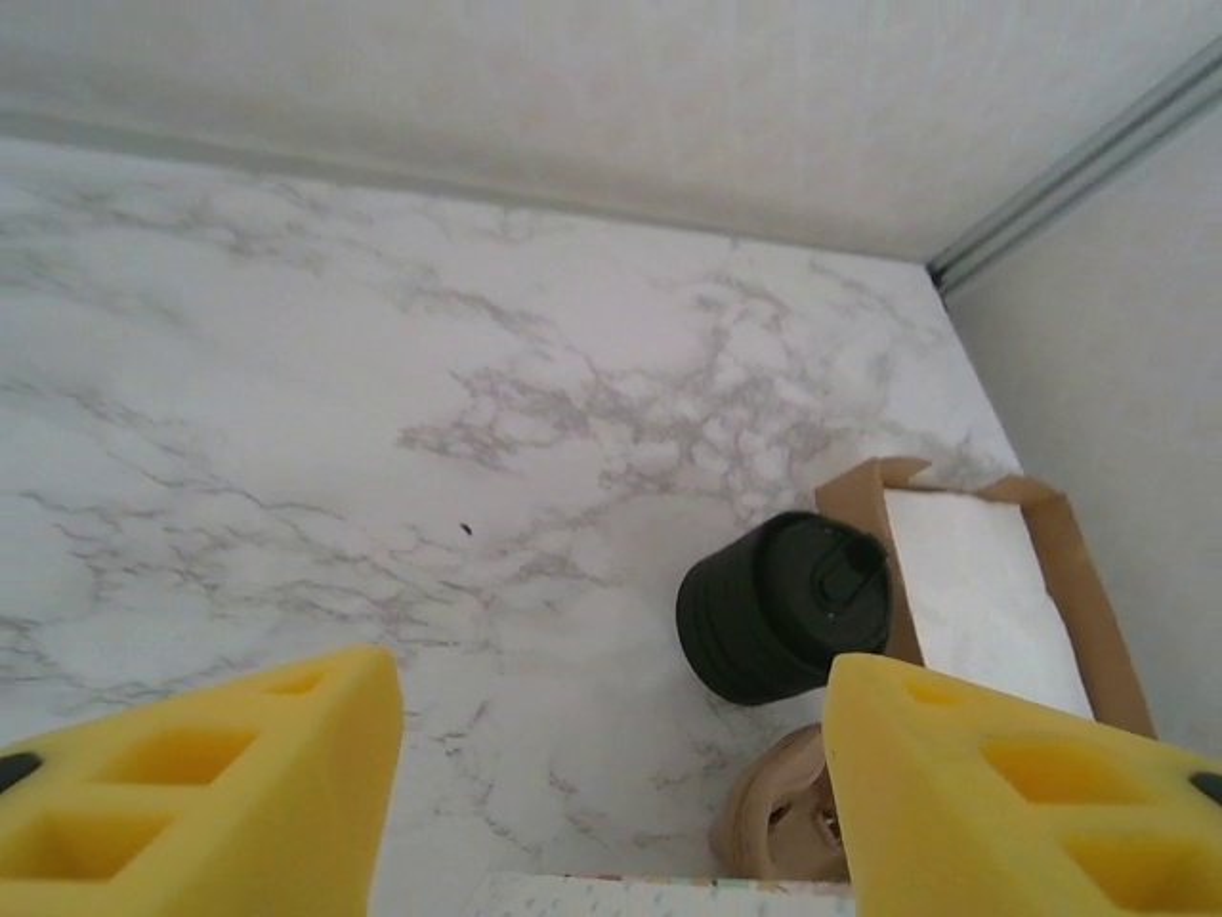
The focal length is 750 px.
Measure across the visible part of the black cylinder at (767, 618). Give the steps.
Real span ≈ 11.9 cm
Edge pixels: (689, 664), (884, 551)
Apparent span = √((884 - 689)² + (664 - 551)²) = 225 px
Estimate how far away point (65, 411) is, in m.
0.315
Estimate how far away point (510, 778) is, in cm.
33.8
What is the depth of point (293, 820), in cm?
6.6
